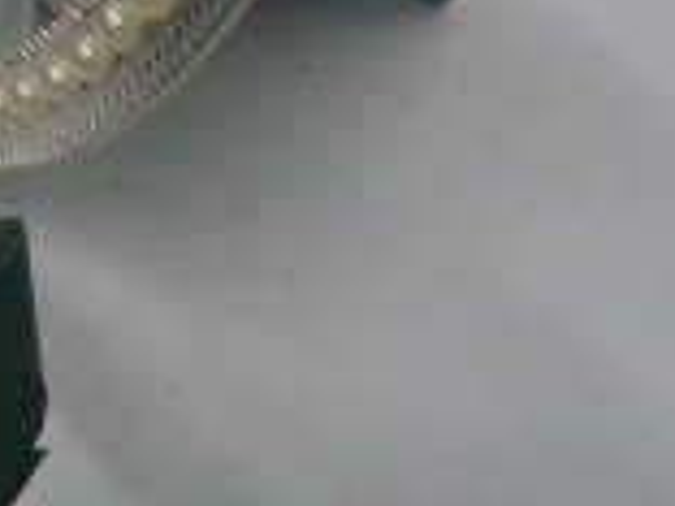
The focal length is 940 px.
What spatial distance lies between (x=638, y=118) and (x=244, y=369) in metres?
0.11

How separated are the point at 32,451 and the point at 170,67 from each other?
0.05 metres

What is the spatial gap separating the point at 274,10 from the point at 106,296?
83 mm

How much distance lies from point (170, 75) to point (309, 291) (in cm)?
6.1

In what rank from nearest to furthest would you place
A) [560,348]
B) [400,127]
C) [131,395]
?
[131,395] → [560,348] → [400,127]

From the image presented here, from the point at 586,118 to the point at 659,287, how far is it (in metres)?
0.04

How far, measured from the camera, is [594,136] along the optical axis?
0.21 m

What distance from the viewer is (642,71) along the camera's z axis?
8.95 inches

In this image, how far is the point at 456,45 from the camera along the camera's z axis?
0.22m

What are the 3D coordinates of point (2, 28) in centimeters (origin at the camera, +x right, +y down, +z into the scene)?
(-5.3, -3.6, 14.6)

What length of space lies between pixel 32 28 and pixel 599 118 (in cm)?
13.0

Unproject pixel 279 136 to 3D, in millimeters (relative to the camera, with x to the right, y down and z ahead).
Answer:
(-12, -24, 194)

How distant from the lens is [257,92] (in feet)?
0.65

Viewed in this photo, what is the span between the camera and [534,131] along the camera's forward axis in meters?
0.21

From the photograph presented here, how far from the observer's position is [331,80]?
8.07 inches

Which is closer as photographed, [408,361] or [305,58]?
[408,361]

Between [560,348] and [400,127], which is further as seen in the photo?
[400,127]

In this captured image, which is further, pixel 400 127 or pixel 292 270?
pixel 400 127

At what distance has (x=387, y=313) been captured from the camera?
17.6 centimetres

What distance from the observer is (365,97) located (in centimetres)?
20.5

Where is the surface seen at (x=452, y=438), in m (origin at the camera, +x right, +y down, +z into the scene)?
(0.020, 0.032, 0.165)

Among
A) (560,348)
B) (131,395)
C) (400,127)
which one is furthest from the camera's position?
(400,127)

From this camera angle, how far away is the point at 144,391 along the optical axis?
159mm
